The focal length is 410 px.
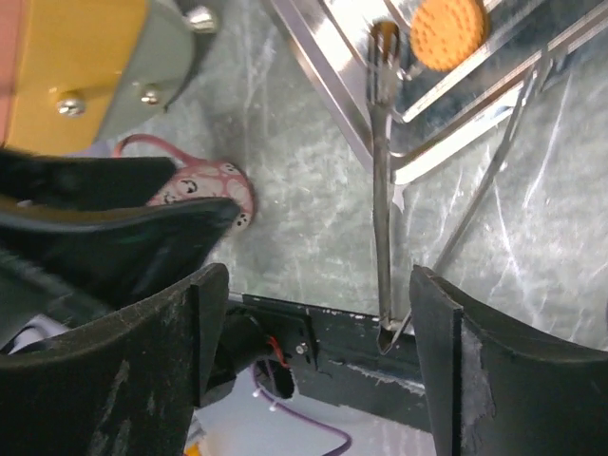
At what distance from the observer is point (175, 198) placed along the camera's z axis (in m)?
0.398

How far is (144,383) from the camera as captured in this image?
0.299 feet

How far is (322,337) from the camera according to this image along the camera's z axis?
45.8cm

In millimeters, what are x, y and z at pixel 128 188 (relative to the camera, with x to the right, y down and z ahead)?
(-116, -26, 283)

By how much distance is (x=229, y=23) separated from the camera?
1.334 feet

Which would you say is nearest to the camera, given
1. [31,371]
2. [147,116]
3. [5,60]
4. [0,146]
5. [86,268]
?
[31,371]

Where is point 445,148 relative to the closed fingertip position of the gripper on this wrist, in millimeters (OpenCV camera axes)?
(97, -75, 142)

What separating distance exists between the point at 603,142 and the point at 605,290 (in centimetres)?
9.5

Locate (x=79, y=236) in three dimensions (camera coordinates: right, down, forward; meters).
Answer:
(-0.092, 0.003, 0.176)

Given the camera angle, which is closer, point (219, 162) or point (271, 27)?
point (271, 27)

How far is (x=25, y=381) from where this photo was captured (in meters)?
0.058

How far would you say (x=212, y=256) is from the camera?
561 mm

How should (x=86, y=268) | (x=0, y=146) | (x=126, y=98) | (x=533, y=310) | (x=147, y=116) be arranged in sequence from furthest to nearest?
(x=147, y=116), (x=126, y=98), (x=533, y=310), (x=0, y=146), (x=86, y=268)

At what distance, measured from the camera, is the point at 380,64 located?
29.9 cm

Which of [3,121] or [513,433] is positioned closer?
[513,433]

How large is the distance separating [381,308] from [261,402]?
30.3cm

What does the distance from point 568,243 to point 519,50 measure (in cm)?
12.8

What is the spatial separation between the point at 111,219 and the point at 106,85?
0.847ft

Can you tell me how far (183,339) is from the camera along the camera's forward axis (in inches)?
4.46

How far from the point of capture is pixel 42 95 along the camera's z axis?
0.360 m

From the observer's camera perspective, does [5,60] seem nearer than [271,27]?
Yes

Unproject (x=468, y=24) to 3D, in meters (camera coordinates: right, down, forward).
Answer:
(0.103, -0.128, 0.249)

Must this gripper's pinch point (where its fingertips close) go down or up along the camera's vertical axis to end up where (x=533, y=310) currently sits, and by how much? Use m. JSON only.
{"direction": "down", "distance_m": 0.042}

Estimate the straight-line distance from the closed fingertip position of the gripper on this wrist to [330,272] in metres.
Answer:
0.272

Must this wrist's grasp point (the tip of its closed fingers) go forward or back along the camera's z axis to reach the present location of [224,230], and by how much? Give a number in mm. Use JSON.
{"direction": "forward", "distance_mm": 77}

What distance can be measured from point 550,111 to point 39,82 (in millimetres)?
382

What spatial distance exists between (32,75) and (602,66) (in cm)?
39.8
